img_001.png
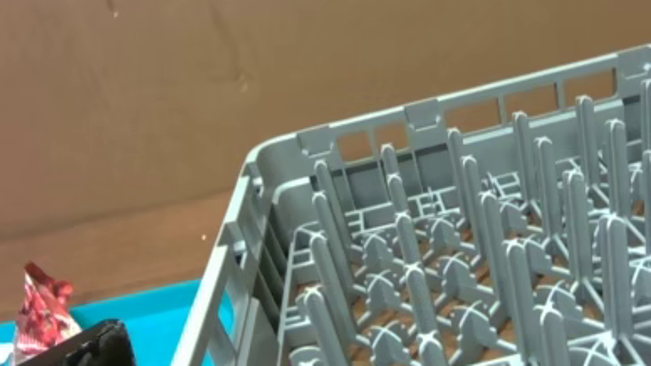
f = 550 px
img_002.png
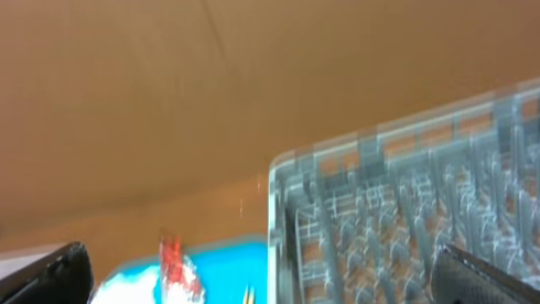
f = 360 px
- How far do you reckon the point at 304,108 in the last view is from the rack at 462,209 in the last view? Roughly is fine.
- I get 30cm.
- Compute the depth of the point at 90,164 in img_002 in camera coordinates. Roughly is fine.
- That's 76cm.
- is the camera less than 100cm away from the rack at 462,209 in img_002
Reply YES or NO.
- YES
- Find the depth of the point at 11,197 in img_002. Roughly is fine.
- It's about 84cm away.
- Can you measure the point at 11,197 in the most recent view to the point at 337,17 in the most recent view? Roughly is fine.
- It comes to 85cm.
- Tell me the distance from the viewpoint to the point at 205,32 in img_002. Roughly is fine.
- It's roughly 58cm from the lens.
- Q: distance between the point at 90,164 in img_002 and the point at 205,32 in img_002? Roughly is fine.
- ~40cm
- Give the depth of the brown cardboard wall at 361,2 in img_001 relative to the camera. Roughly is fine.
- The brown cardboard wall at 361,2 in img_001 sits about 55cm away.
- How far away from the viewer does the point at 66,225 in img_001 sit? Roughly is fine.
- Approximately 71cm.
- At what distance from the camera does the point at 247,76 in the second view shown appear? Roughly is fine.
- 62cm.
